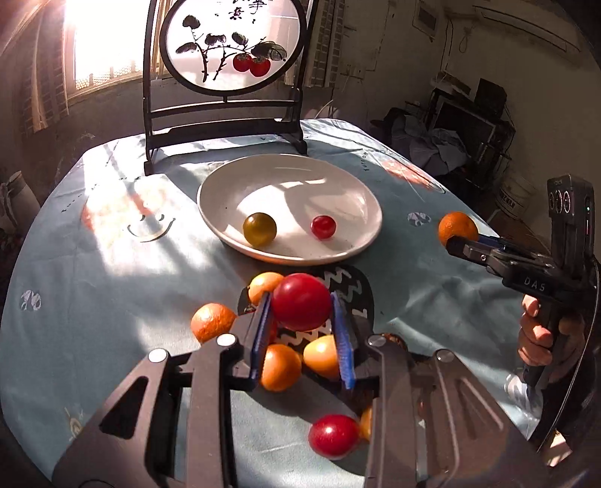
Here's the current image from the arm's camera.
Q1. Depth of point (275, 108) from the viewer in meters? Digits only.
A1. 1.044

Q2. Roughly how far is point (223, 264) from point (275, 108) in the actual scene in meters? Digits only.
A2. 1.058

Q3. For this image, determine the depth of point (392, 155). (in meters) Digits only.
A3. 0.586

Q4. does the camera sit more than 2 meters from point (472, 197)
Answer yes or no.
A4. No

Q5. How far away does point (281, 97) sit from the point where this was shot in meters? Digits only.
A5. 1.010

